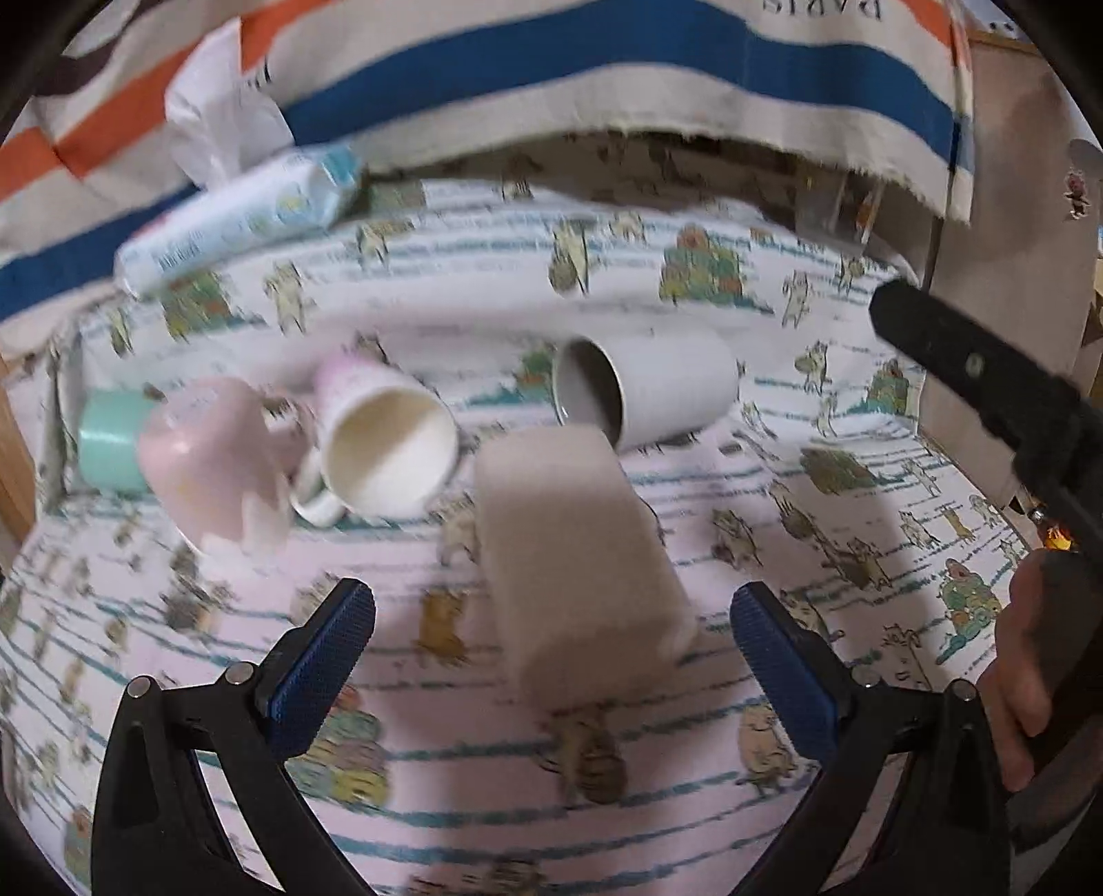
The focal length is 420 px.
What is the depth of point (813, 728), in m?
0.057
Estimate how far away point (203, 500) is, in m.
0.160
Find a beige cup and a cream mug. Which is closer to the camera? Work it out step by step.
Beige cup: pixel (573, 545), depth ≈ 14.9 cm
Cream mug: pixel (387, 449), depth ≈ 27.2 cm
Depths: 14.9 < 27.2
Answer: beige cup
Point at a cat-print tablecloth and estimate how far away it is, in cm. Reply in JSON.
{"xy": [793, 483], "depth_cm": 26.7}
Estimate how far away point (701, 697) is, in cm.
15.2
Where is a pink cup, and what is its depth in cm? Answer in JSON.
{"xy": [207, 462], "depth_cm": 15.5}
